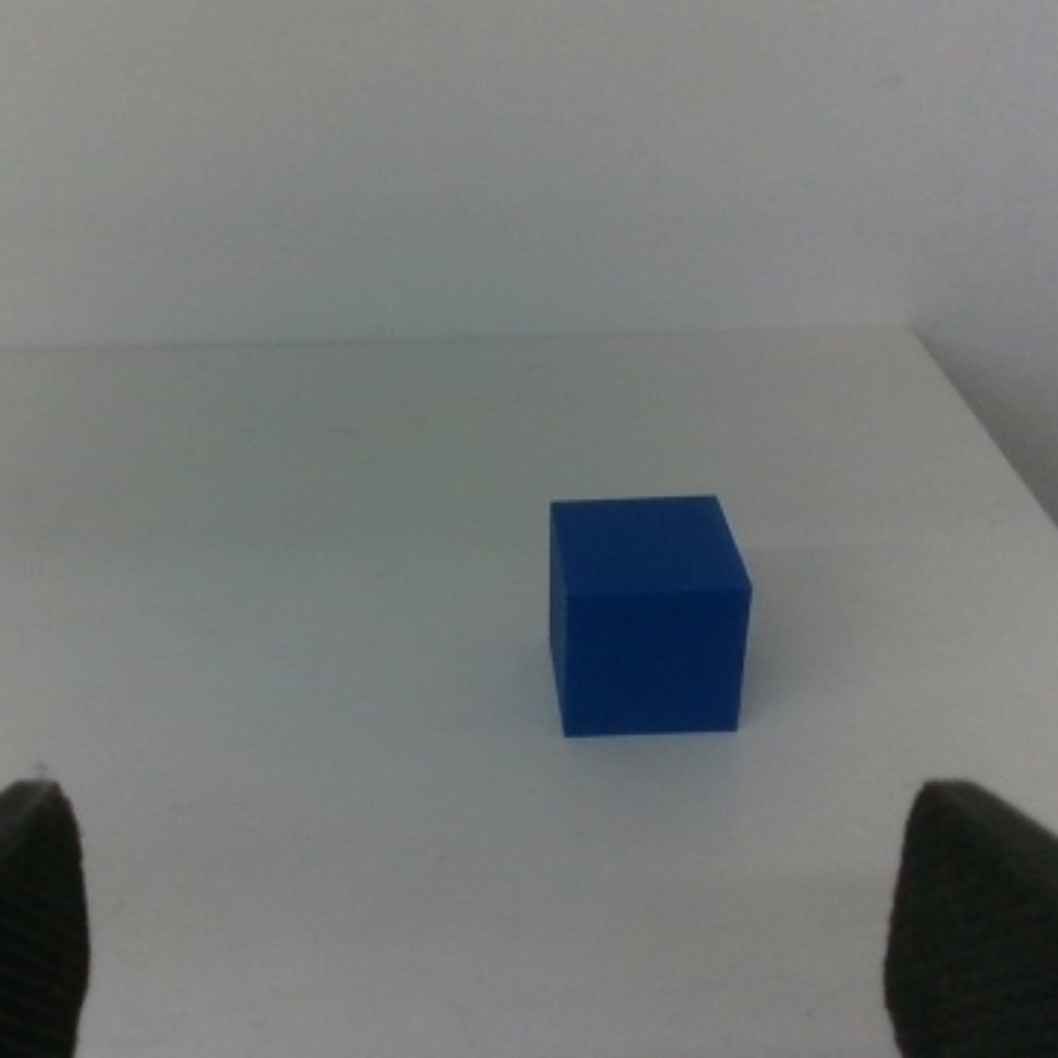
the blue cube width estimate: 5.4 centimetres
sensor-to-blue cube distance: 35.9 centimetres
